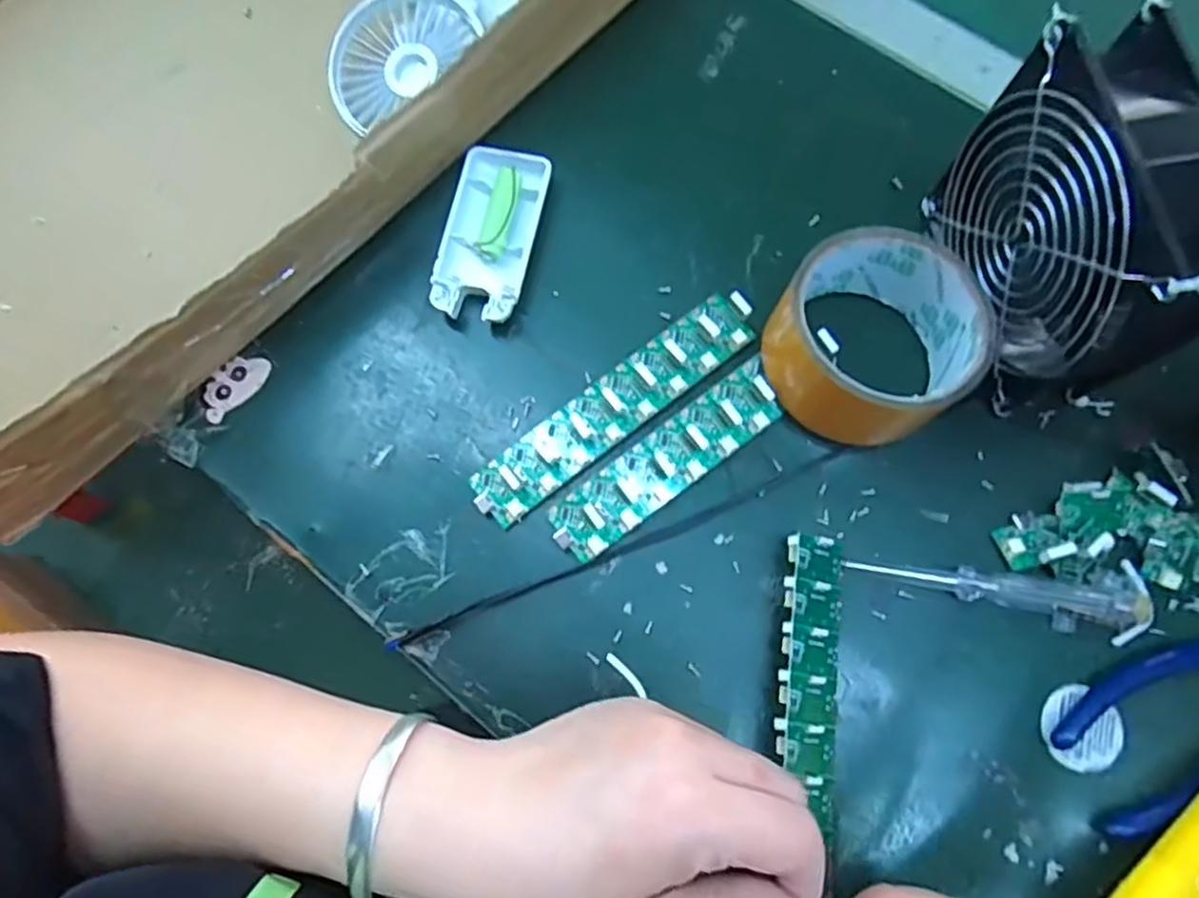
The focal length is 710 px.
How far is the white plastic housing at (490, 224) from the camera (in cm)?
36.8
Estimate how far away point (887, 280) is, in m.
0.299
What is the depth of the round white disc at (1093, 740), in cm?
30.0
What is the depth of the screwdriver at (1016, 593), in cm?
31.0
